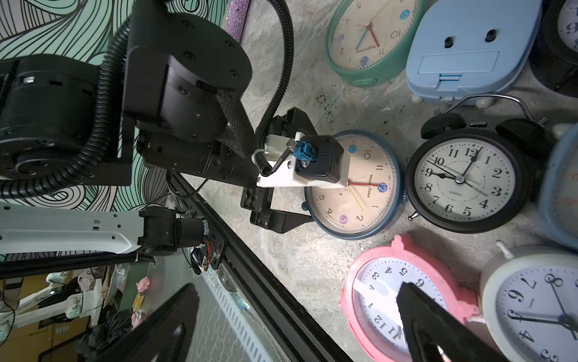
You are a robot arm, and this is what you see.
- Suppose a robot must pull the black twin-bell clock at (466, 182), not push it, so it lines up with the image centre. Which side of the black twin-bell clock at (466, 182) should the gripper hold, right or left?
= left
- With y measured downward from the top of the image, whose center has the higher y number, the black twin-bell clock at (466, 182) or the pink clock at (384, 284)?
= the pink clock
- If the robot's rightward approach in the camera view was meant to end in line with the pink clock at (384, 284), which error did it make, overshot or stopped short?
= stopped short
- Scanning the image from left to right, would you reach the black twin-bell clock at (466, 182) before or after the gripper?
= after
